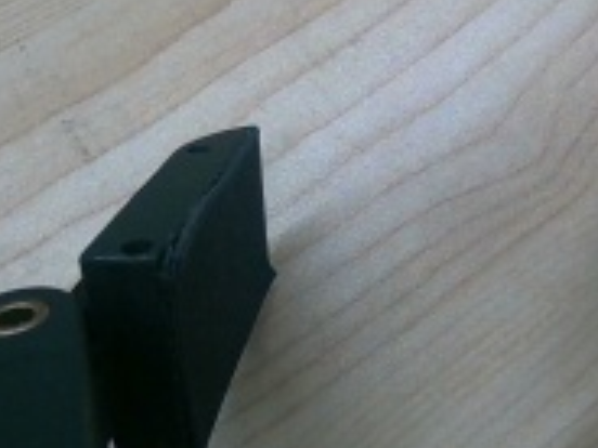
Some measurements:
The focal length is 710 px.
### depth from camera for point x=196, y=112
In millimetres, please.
Its depth is about 124 millimetres.

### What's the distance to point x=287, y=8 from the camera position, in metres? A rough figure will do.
Roughly 0.13 metres.

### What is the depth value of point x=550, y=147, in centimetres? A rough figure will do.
11 centimetres.

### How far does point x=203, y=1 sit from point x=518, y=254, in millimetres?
I get 75 millimetres.

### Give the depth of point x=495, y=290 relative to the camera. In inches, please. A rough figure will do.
It's roughly 4 inches from the lens.

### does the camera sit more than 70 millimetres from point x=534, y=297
yes

